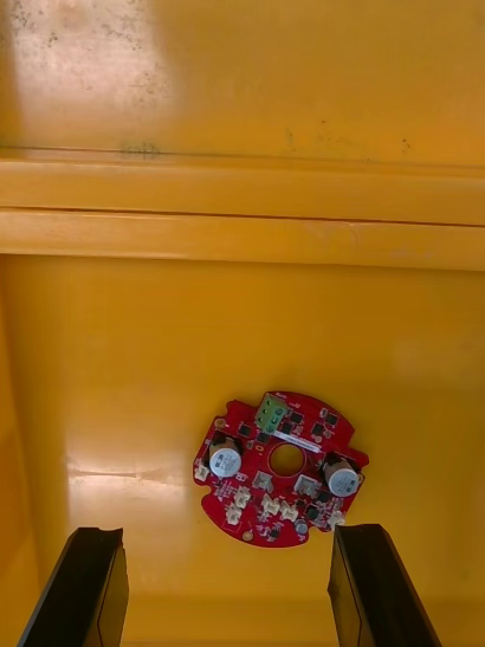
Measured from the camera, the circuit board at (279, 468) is 257 mm away.
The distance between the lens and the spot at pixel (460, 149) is 211 mm.
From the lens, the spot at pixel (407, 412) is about 254 mm away.
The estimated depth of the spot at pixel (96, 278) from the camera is 226 mm.
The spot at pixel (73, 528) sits 277 mm from the camera.
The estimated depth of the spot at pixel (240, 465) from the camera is 250 mm.
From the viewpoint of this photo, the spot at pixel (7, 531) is 250 mm away.
